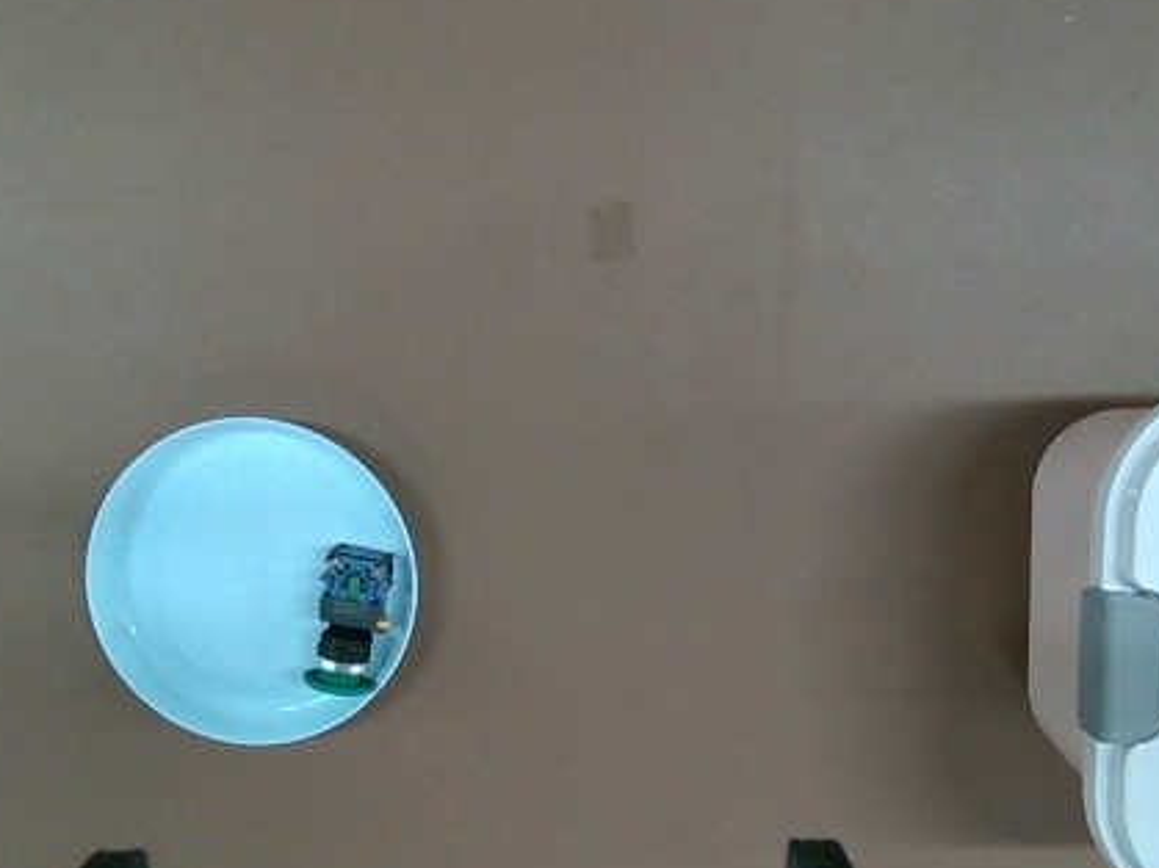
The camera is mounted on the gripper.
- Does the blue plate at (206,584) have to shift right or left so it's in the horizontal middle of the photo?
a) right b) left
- a) right
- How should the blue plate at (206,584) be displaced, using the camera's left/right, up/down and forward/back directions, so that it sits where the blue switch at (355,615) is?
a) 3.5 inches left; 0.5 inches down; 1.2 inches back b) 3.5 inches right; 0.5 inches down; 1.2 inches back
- b) 3.5 inches right; 0.5 inches down; 1.2 inches back
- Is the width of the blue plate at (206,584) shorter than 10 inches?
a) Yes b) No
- a) Yes
